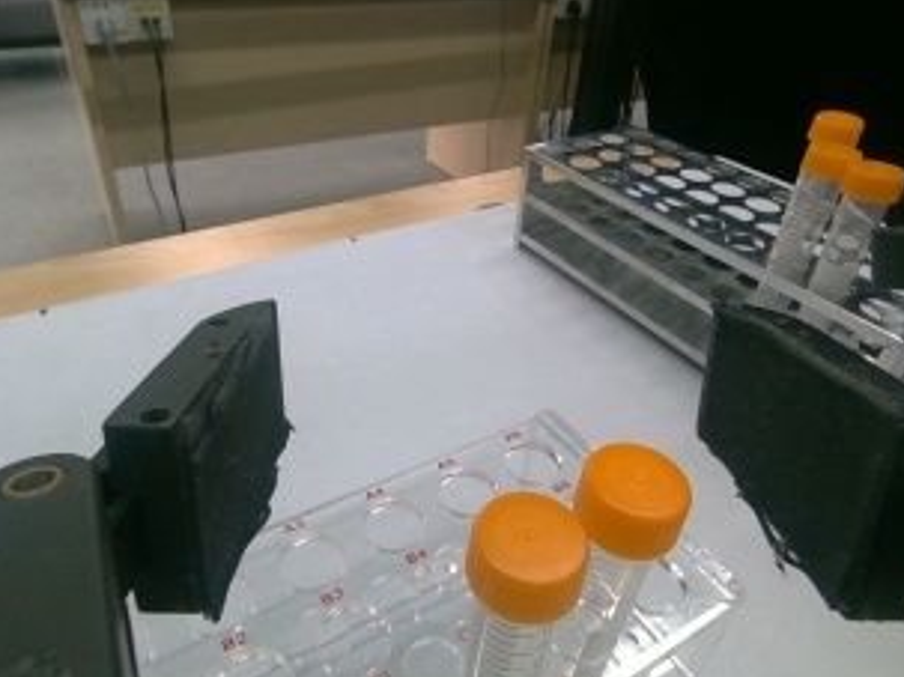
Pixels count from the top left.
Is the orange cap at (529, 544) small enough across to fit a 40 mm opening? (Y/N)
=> Y
